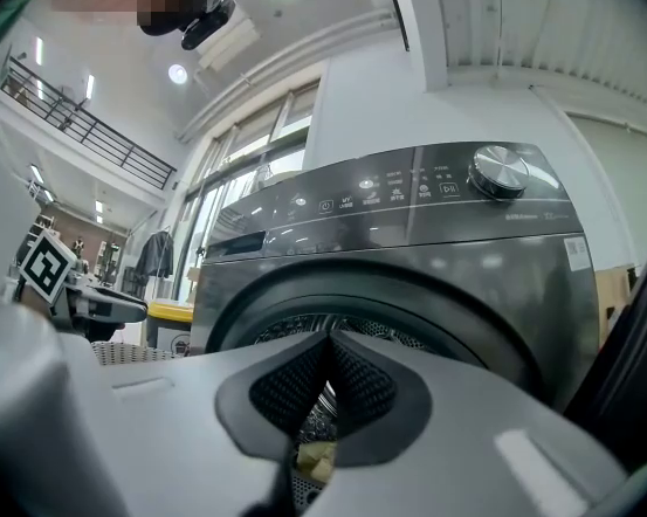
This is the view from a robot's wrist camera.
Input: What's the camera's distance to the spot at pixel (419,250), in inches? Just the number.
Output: 5.5
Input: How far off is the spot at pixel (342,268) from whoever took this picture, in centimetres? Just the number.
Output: 16.7
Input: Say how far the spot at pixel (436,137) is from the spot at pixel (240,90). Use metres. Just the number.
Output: 4.419
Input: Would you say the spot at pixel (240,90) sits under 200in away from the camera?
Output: yes
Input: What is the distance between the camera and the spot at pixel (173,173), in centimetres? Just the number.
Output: 396.7
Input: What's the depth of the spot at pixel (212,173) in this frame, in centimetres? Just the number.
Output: 290.2
